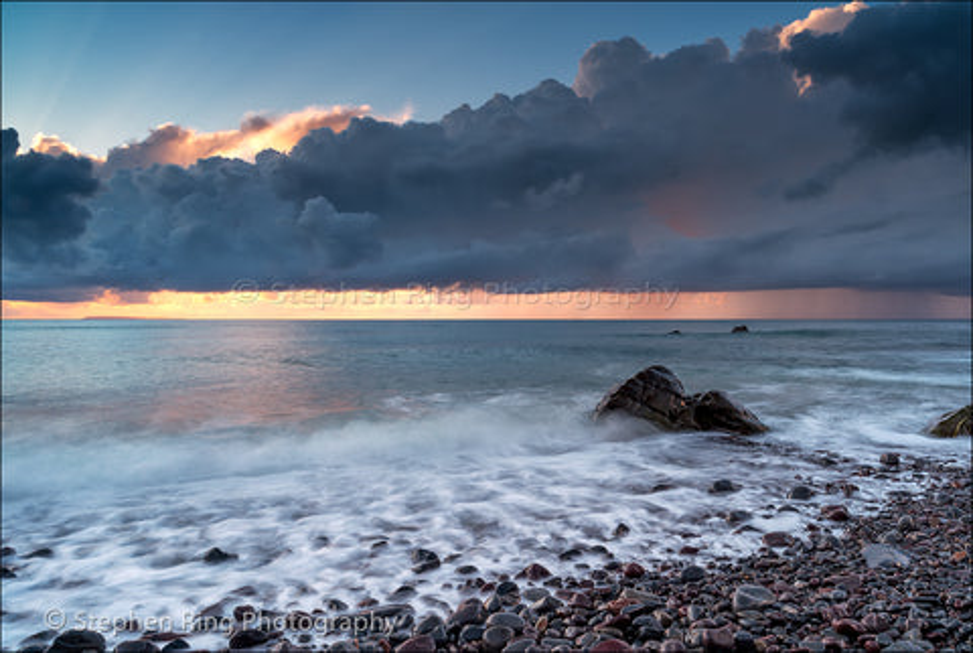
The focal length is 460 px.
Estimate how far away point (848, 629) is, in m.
3.172
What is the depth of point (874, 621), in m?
3.228
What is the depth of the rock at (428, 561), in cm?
473.0
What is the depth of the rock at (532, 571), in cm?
436.7
